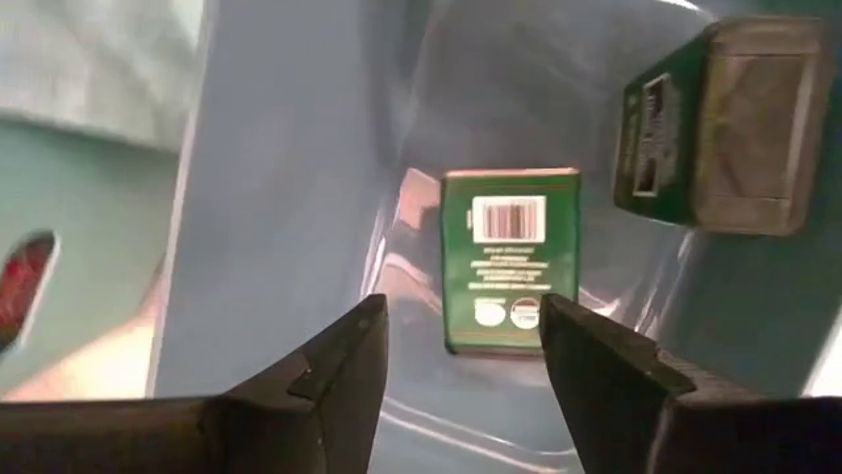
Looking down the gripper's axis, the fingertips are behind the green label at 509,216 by 7.7 cm.
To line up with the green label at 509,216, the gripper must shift right.
